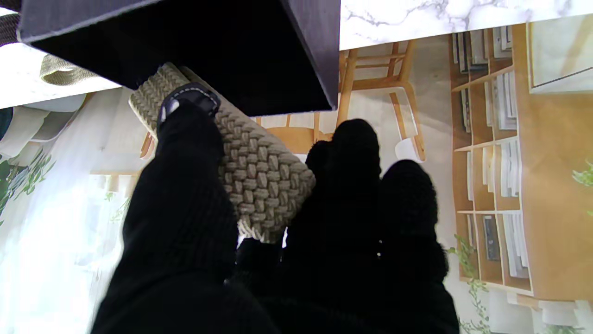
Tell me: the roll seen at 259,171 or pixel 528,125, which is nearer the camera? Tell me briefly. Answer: Looks like the roll seen at 259,171.
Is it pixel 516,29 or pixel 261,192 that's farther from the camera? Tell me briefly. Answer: Farther: pixel 516,29
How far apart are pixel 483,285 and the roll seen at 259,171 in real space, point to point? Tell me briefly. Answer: It's about 47.1 cm.
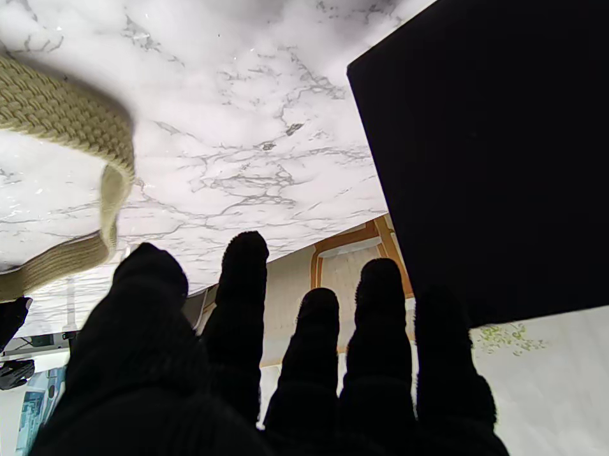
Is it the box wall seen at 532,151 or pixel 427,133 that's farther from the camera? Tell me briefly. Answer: Farther: pixel 427,133
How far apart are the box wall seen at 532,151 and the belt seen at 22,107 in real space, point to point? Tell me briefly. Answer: It's about 20.5 cm.
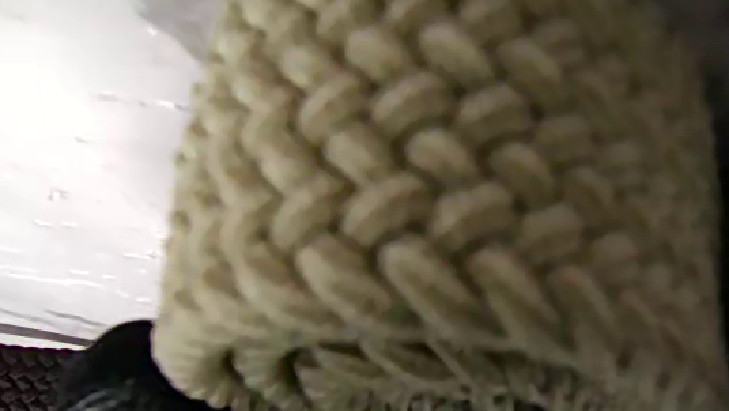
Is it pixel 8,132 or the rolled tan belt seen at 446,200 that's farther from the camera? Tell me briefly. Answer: Farther: pixel 8,132
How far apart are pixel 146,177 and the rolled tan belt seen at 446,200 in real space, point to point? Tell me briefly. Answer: It's about 7.0 cm.
